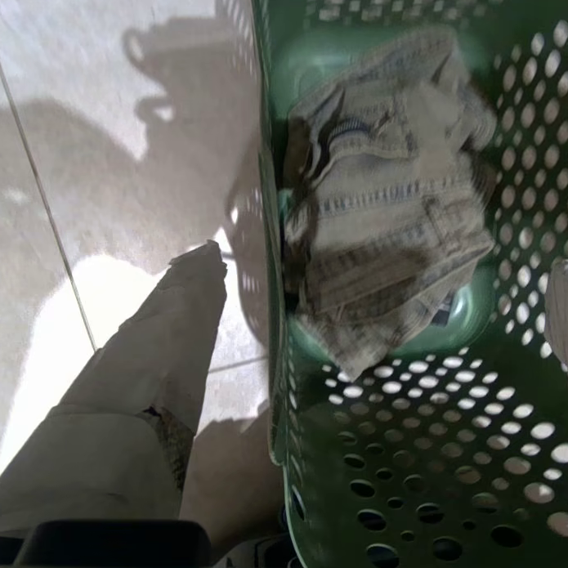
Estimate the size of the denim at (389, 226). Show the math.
Real size: about 29.5 cm
Edges: (389, 42), (389, 350)
Size in pixels = 350 - 42 = 308 px
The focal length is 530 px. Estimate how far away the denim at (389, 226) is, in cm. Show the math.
Distance = focal length * real size / size in pixels = 530 * 29.5 / 308 = 50.8 cm
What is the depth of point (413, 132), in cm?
47.6
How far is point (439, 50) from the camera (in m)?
0.50
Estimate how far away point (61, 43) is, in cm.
48.7
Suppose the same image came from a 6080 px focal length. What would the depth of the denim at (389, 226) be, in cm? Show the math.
Distance = focal length * real size / size in pixels = 6080 * 29.5 / 308 = 582.3 cm
